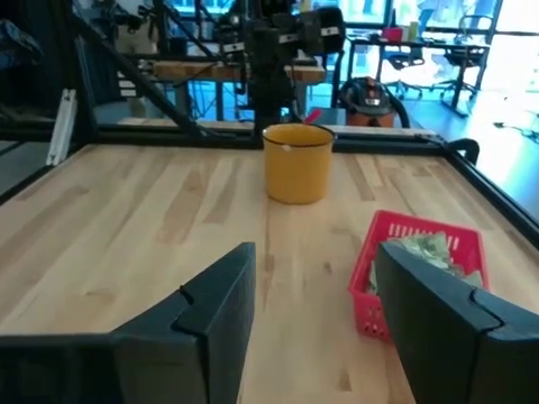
How far must the end effector move forward until its tips are level with the red basket at (393, 225)?
A. 8 cm B. 29 cm C. 15 cm
B
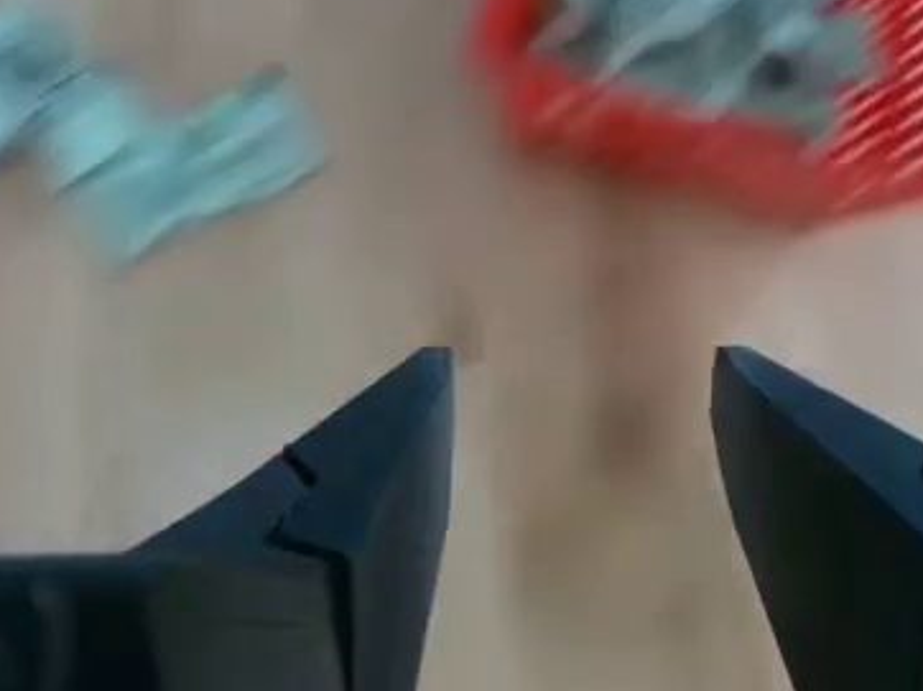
How far must the end effector move forward until its tips are level with the red basket at (633, 138)?
A. 4 cm B. 9 cm
B
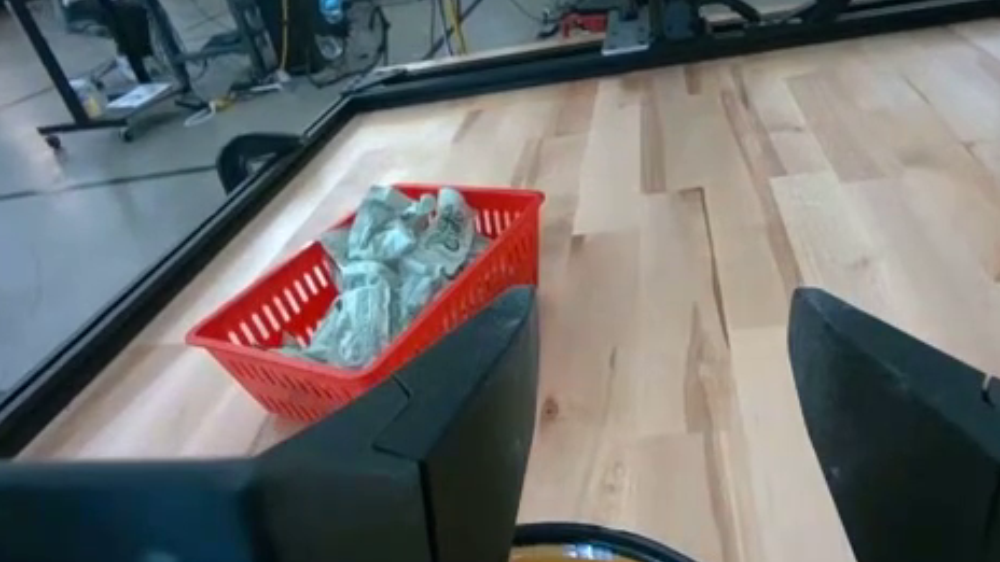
How far must the end effector move forward until its tips are level with the red basket at (279, 308)?
A. 9 cm B. 35 cm C. 14 cm D. 22 cm
D
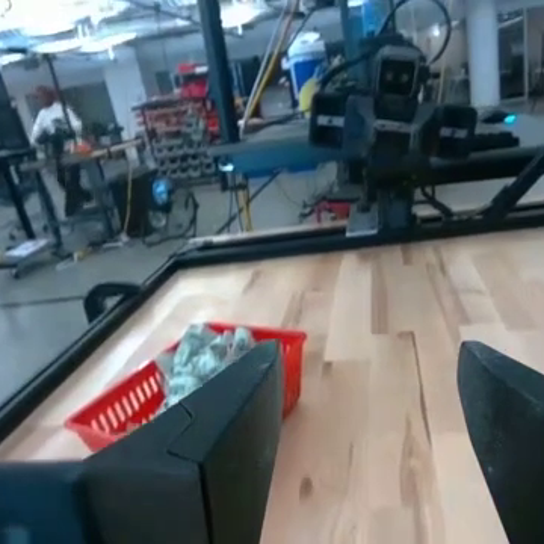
How far must the end effector move forward until its tips are level with the red basket at (123, 408)?
A. 34 cm B. 19 cm
B
